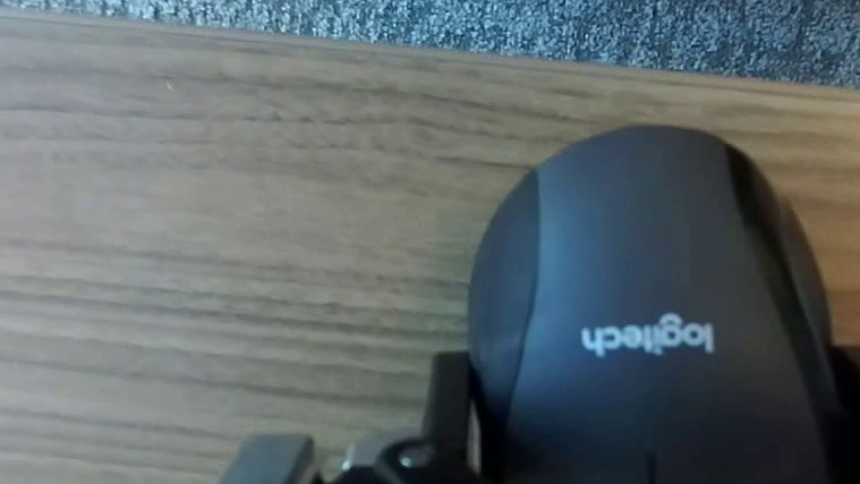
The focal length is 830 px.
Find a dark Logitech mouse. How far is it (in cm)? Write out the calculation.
Position in the image: (652, 320)
Opposite edges: (471, 350), (829, 347)
Size in pixels = sqrt((829 - 471)**2 + (350 - 347)**2) = 358 px
Real size ~ 5.9 cm
Distance = focal length * real size / size in pixels = 830 * 5.9 / 358 = 13.7 cm
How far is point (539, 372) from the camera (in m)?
0.132
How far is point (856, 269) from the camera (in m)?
0.177
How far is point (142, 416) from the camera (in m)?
0.212
